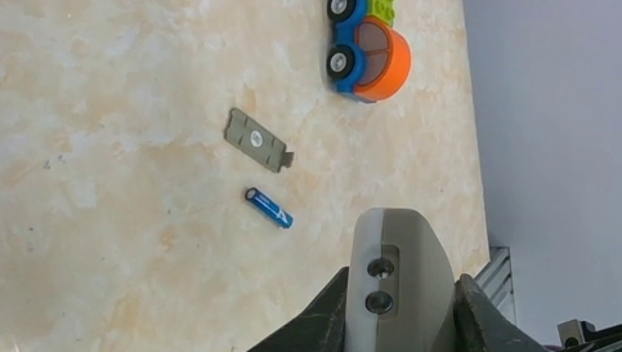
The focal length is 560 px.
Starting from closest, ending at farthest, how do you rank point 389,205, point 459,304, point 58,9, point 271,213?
point 459,304
point 58,9
point 271,213
point 389,205

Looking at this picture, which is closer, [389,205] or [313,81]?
[313,81]

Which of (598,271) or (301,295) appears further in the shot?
(598,271)

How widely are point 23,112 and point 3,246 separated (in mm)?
62

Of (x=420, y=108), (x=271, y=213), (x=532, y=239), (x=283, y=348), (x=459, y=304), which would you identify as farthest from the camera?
(x=532, y=239)

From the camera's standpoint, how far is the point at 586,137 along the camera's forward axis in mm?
718

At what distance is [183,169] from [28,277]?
10.5 cm

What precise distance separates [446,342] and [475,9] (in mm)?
747

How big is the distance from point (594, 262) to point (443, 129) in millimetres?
323

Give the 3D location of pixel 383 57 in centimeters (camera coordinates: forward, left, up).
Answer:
(45.3, -6.0, 9.5)

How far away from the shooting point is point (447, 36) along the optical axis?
67.6cm

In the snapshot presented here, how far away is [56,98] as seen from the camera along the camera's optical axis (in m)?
0.294

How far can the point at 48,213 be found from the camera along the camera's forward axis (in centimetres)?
28.8

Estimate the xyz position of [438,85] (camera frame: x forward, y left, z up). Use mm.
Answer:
(647, -151, 106)

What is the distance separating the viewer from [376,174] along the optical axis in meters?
0.531

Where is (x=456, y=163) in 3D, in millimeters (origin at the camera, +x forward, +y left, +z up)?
(684, -184, 17)

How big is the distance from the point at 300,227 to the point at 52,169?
192 mm

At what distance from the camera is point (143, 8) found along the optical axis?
1.102 feet

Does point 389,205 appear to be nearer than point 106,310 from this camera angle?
No

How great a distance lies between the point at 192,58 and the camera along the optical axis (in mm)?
361

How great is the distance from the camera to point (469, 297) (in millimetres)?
115

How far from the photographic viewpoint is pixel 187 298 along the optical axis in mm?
349

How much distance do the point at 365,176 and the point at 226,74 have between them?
18.0cm
